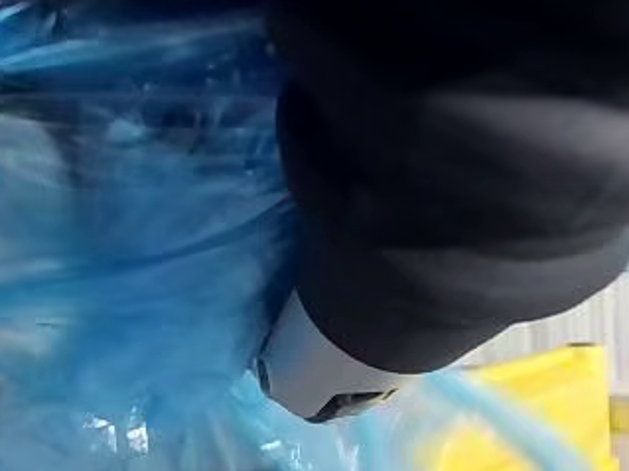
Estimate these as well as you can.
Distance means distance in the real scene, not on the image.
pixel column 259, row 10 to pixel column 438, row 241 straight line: 4.8 centimeters
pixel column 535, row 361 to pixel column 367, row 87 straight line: 49.7 centimeters
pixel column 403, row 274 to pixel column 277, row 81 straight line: 3.7 centimeters
